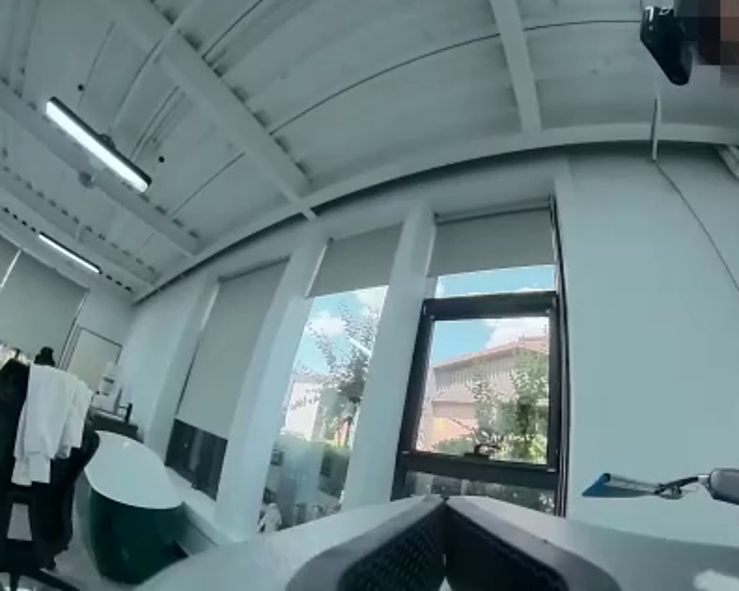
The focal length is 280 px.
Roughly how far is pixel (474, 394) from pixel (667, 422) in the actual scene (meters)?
About 0.852 meters.
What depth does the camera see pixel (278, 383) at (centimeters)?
About 176.0 centimeters.
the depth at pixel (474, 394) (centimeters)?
About 124.2 centimeters.
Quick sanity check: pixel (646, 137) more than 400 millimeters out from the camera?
Yes.
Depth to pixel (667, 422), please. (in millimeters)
About 516 millimeters.
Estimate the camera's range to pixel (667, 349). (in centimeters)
About 62.7 centimeters.
